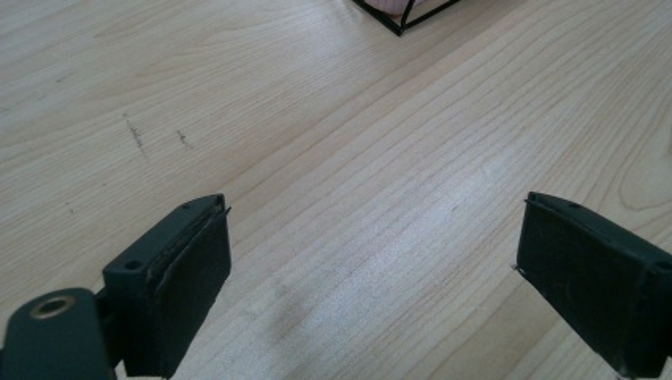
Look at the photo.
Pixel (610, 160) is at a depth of 6.6 inches.
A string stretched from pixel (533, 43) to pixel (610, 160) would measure 3.4 inches.
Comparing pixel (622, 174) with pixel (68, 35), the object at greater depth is pixel (68, 35).
